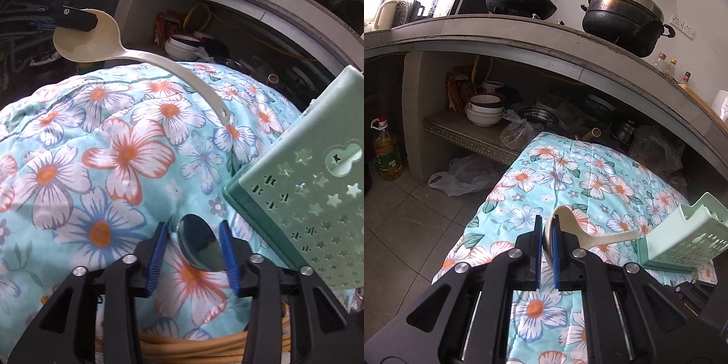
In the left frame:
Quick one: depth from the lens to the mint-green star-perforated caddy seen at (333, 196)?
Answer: 7.5 cm.
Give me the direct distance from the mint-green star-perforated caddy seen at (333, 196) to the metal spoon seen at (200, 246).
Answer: 9.5 cm.
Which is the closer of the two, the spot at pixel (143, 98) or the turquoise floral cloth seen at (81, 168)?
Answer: The turquoise floral cloth seen at (81, 168).
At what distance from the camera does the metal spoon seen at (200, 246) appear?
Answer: 11.1 cm.
